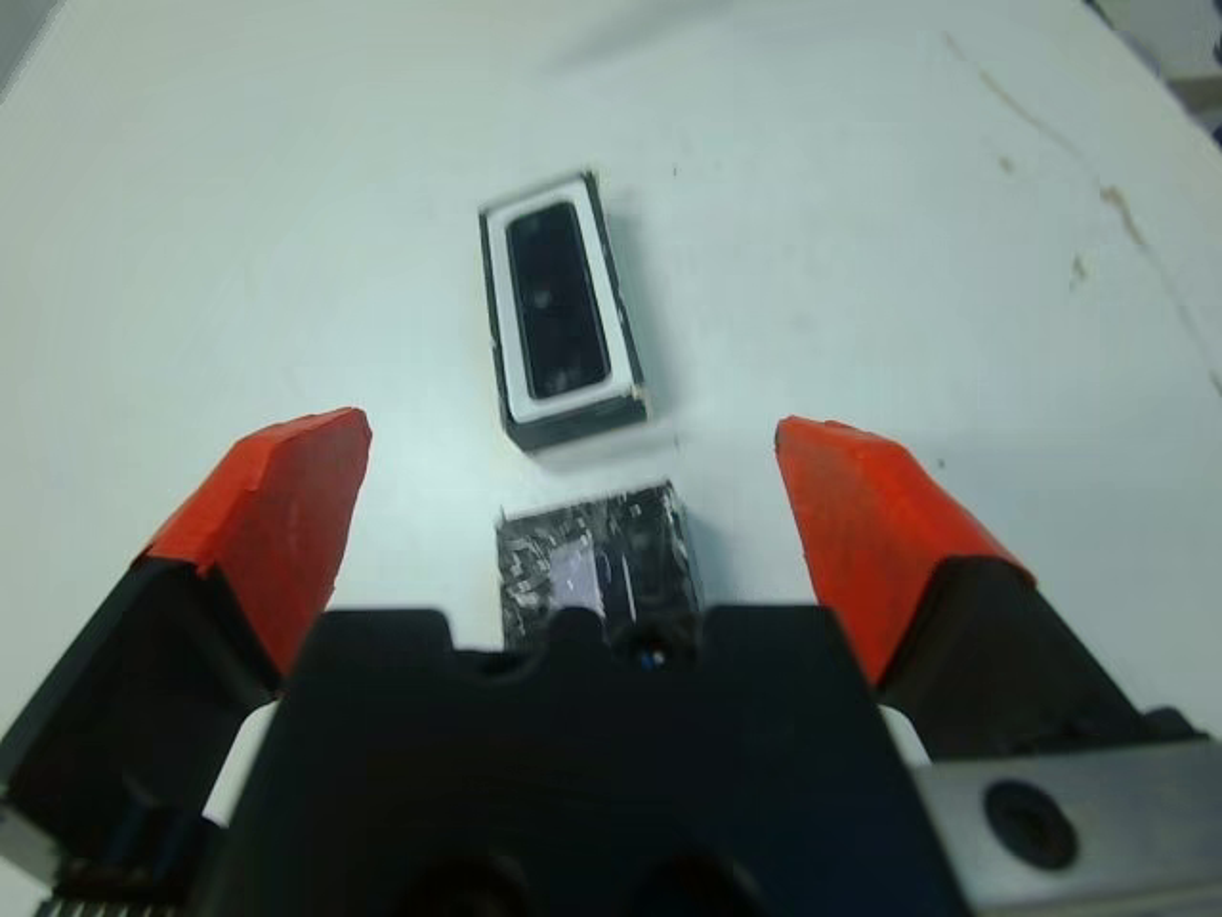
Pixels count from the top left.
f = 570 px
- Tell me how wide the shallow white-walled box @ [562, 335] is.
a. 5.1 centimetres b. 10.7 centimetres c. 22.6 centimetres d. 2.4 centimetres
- a
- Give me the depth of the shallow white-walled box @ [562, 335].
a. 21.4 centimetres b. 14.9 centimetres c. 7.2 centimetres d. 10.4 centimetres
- a
